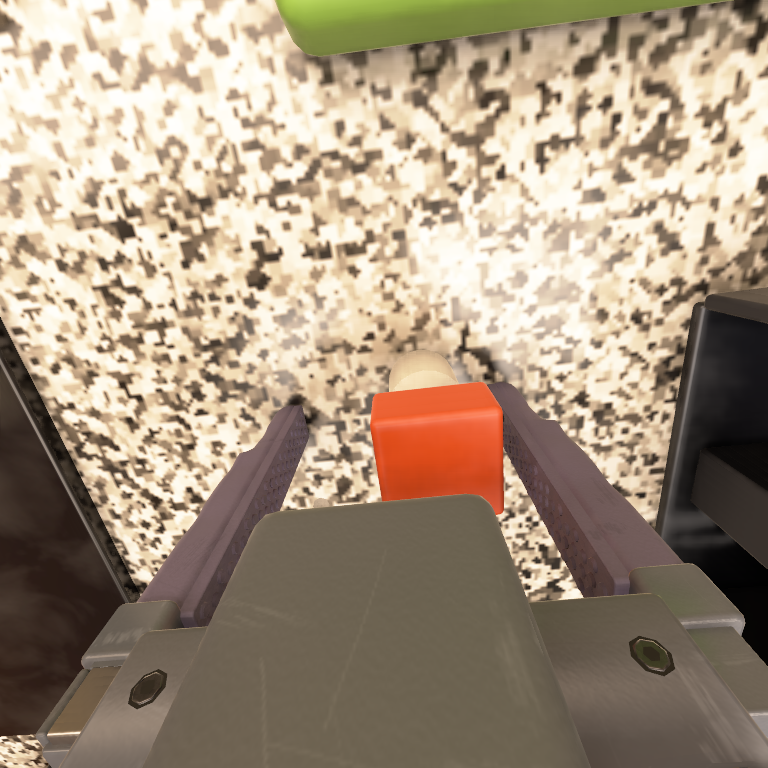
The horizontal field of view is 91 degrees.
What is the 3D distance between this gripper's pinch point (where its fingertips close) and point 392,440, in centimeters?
7.2

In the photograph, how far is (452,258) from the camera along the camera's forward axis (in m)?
0.144

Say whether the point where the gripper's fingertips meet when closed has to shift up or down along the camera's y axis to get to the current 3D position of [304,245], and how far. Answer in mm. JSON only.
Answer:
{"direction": "up", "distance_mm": 65}

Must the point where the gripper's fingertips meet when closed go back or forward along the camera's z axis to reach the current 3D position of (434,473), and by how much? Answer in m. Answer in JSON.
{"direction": "back", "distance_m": 0.068}

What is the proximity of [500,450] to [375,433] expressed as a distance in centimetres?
3.3

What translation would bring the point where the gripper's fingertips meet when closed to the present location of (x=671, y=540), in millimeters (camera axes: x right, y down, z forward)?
(139, 66, 20)

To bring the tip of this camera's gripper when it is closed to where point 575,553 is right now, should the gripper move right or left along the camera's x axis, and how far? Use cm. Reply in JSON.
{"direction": "right", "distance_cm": 3.9}

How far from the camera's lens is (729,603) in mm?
61

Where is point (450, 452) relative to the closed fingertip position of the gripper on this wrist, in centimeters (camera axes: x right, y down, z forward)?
(1.2, 0.6, -7.0)

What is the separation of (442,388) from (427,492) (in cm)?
2.9

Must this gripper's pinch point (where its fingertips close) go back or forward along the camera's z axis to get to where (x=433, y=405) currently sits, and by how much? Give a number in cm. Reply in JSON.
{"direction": "back", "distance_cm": 6.9}

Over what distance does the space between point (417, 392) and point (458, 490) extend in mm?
29

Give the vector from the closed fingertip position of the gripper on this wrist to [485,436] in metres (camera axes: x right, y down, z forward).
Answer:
(0.021, 0.001, -0.072)

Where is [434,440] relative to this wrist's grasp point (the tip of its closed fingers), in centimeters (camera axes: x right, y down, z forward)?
(0.8, 0.2, -7.2)

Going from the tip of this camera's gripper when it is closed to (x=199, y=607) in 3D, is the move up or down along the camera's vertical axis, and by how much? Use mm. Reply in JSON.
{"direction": "down", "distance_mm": 34}

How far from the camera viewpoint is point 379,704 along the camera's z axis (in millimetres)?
28

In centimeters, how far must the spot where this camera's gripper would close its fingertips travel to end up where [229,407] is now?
7.5

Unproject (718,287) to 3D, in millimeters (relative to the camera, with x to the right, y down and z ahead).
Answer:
(131, -38, 147)

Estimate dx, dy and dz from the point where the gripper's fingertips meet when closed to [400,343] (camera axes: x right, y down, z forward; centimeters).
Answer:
(0.2, -2.9, -1.1)

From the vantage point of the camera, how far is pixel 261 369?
0.162m
